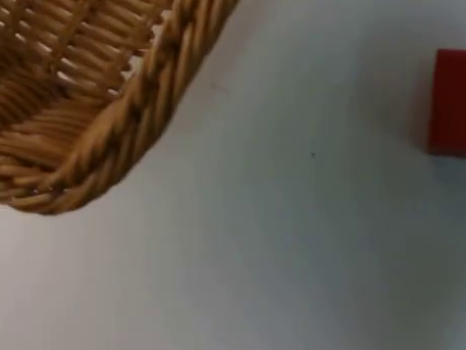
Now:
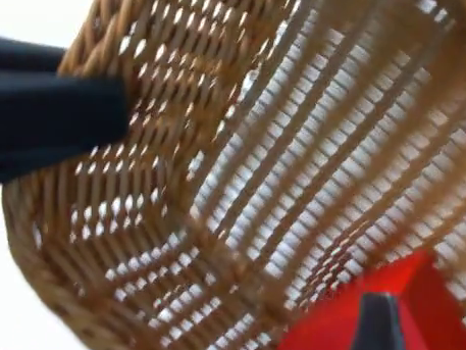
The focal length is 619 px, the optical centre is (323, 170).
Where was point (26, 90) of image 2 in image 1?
out of view
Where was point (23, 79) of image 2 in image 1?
out of view
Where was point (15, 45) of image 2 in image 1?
out of view
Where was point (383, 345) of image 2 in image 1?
on the gripper
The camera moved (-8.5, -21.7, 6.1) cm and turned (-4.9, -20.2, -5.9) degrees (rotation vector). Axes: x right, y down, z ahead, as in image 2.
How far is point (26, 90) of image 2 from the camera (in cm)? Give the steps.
Match in image 1: out of view, so can't triangulate
Depth ≈ 19.1 cm
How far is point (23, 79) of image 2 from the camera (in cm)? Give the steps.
Match in image 1: out of view, so can't triangulate
Depth ≈ 19.3 cm
